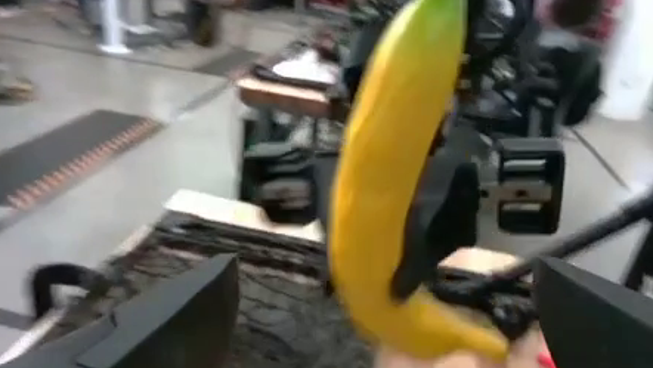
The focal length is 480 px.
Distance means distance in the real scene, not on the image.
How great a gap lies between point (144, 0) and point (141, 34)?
38.7 centimetres

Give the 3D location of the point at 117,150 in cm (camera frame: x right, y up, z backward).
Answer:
(-130.0, 21.1, -306.1)

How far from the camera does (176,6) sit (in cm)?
550.9

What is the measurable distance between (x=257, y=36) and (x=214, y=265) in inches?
235.65

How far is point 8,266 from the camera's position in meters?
1.976

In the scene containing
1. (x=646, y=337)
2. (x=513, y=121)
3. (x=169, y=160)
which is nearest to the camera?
(x=646, y=337)

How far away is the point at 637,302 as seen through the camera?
0.253 ft

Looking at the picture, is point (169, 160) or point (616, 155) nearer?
point (169, 160)

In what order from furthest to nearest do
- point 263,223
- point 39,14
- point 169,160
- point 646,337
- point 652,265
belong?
point 39,14 → point 169,160 → point 263,223 → point 652,265 → point 646,337

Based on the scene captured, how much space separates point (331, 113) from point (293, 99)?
0.468 ft

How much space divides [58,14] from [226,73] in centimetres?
239.0

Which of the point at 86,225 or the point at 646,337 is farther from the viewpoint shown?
the point at 86,225

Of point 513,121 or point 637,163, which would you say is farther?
point 637,163

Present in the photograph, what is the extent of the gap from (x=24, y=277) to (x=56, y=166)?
1.034 meters

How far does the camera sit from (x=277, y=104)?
1.710 meters

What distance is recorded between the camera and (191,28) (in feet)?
18.144

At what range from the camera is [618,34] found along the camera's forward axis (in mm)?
4551

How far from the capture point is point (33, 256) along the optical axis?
2051 mm

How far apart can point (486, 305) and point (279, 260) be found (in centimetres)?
32.2

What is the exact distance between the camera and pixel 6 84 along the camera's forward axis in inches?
144.73

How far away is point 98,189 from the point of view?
2605mm

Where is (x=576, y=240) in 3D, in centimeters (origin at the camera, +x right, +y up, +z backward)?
(35.3, -7.9, -65.0)

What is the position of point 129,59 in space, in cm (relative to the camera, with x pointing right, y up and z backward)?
(-197.2, 124.5, -493.5)
